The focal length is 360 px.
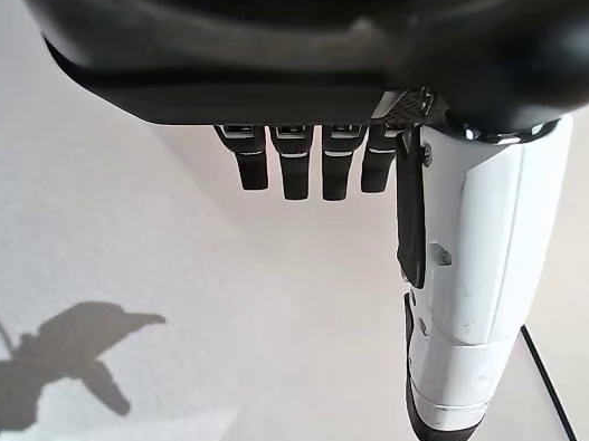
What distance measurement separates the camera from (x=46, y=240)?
1.818ft

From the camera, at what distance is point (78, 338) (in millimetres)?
530

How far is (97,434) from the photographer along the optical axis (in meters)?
0.498

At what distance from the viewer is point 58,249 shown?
21.98 inches

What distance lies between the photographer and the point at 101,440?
49.7 cm

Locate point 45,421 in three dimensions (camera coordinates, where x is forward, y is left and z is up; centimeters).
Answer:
(47.1, 30.8, -25.0)

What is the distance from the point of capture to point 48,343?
506 mm

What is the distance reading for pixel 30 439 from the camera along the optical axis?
0.457 m

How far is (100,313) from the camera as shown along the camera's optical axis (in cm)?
55.8

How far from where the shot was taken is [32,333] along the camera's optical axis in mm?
501

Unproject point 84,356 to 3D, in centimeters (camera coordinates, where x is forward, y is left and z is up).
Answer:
(52.5, 29.0, -18.9)
